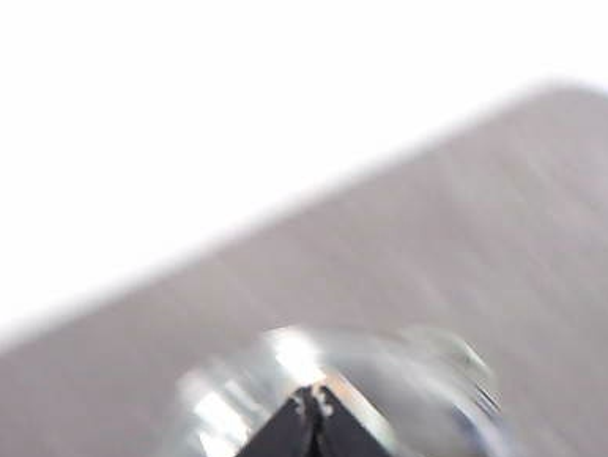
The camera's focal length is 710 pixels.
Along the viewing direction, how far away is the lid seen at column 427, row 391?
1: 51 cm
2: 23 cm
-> 1
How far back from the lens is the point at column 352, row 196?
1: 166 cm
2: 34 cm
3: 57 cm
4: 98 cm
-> 4
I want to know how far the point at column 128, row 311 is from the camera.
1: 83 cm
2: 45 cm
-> 1
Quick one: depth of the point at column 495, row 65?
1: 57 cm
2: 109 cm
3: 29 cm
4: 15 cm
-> 2
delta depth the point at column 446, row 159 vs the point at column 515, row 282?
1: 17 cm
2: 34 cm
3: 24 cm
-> 3
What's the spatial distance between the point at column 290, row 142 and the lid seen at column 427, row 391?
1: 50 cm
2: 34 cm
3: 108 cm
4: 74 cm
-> 1
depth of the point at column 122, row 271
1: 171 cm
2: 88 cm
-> 2
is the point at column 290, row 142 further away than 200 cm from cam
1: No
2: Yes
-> 1
